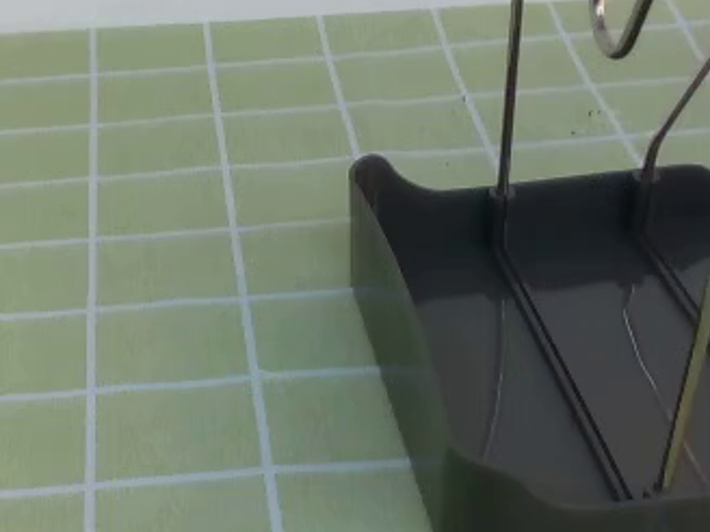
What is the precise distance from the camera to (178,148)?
472mm

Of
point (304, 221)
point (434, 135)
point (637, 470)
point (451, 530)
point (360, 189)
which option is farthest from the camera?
point (434, 135)

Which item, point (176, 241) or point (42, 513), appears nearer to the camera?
point (42, 513)

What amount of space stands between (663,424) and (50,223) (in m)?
0.204

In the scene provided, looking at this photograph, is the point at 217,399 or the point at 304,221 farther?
the point at 304,221

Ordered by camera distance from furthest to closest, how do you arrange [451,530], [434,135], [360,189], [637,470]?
[434,135]
[360,189]
[637,470]
[451,530]

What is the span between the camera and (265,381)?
0.367 m

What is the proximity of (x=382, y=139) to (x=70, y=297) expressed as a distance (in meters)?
0.138

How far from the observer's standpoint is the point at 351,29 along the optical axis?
54.9 cm

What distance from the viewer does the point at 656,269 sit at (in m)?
0.416

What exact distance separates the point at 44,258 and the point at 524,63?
0.696 feet

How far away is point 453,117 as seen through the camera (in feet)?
1.617

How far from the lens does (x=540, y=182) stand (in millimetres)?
416

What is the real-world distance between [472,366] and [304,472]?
6.6 cm

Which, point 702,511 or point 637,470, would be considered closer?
point 702,511

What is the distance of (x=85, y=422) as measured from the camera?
13.77 inches

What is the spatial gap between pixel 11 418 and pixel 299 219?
0.128 m

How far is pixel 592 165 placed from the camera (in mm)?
466

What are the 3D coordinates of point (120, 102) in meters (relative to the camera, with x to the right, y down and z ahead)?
(-0.089, -0.062, 0.498)

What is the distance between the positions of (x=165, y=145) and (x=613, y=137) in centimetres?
15.9

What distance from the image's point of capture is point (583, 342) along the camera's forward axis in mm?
388

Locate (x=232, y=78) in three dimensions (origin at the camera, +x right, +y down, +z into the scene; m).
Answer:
(-0.048, -0.073, 0.514)

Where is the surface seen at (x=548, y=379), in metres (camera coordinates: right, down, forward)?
(0.054, 0.032, 0.374)
